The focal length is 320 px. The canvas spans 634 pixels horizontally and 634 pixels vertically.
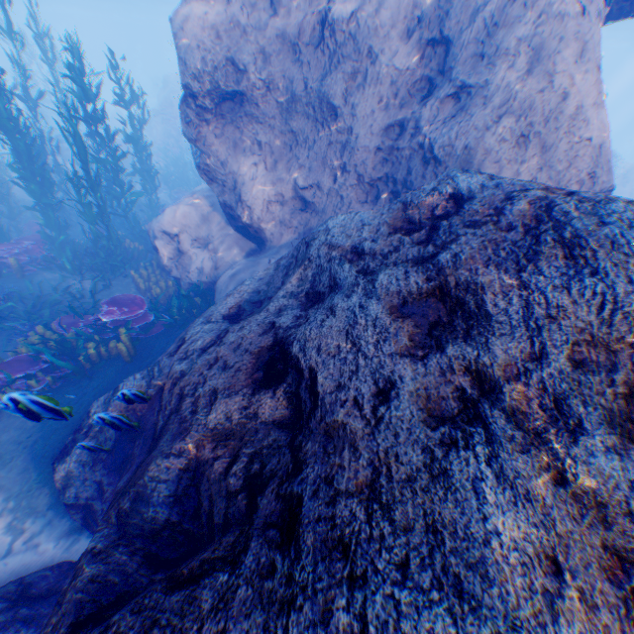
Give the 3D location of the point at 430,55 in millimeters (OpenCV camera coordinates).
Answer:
(2302, -5298, 6434)

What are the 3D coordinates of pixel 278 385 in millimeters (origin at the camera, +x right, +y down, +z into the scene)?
(-414, 747, 3441)

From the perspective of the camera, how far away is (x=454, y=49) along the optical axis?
6152 mm

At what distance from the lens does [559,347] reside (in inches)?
93.4

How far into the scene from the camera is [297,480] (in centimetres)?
252

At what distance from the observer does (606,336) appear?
7.81 feet

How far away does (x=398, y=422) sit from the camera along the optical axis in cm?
246

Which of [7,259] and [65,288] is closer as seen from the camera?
[65,288]

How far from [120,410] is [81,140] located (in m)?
7.50

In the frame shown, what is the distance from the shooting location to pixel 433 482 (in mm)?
2049

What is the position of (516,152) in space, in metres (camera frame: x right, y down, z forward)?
(3.57, -2.95, 5.67)

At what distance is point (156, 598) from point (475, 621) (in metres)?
2.01

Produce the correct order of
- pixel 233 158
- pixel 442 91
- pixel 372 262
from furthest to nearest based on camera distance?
pixel 233 158, pixel 442 91, pixel 372 262

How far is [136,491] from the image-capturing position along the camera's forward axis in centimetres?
339

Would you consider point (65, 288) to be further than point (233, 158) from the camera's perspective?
Yes

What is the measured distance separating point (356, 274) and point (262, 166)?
569 centimetres

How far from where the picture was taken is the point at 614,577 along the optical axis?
1700 millimetres

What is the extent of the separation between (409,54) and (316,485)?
805 cm

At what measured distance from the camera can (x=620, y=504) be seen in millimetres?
1897

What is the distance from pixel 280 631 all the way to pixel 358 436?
4.02 ft

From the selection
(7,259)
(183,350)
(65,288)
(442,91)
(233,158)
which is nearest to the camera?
(183,350)

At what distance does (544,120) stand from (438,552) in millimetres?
6921
